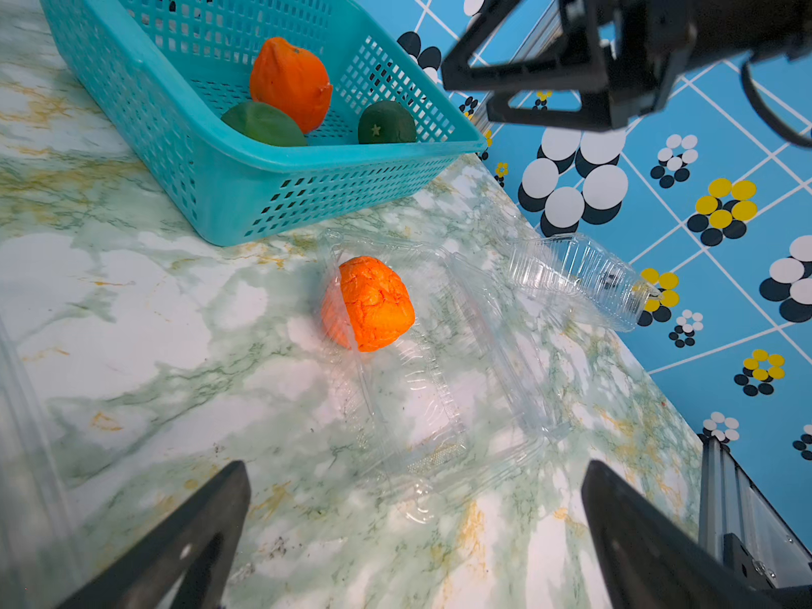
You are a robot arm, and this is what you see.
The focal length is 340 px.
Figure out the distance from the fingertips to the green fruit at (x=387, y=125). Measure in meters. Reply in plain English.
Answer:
Straight-line range from the fingertips to the green fruit at (x=387, y=125): 0.380 m.
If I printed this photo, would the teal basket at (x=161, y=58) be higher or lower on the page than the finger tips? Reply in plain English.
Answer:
In the photo, the teal basket at (x=161, y=58) appears higher than the finger tips.
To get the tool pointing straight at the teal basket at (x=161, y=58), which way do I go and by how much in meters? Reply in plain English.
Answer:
You point straight at the teal basket at (x=161, y=58) after moving 0.112 m left and 0.105 m up.
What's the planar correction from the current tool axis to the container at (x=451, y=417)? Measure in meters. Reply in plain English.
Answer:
In the end effector's frame, pointing the fingers straight at the container at (x=451, y=417) calls for a shift of 0.035 m right and 0.126 m down.
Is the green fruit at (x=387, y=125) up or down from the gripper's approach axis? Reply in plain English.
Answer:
To aim directly at the green fruit at (x=387, y=125), the end effector must shift, in its own frame, up.
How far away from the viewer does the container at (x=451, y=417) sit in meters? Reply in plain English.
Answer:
The estimated depth of the container at (x=451, y=417) from the camera is 0.277 m.
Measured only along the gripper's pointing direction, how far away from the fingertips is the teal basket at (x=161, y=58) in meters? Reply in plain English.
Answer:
Projected onto the approach axis, the distance from the fingertips to the teal basket at (x=161, y=58) comes to 0.118 m.
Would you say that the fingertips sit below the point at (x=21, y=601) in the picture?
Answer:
No.
